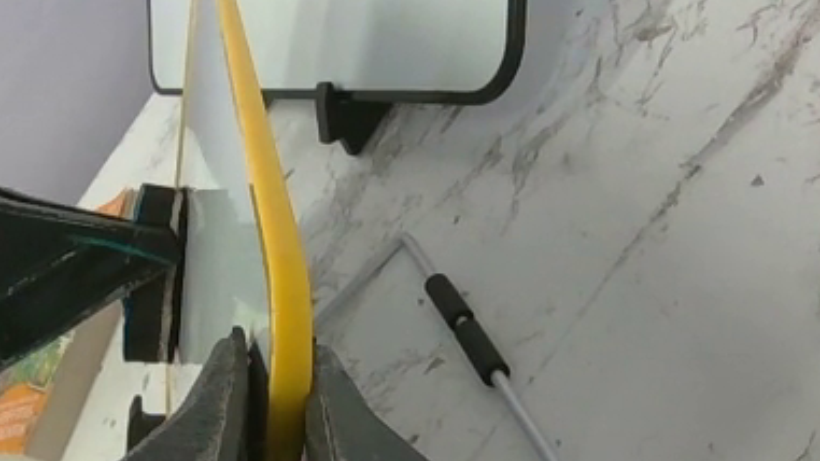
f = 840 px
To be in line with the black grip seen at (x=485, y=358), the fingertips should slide 69 millimeters to the right.
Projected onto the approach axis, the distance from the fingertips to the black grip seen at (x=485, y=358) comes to 78 millimeters.
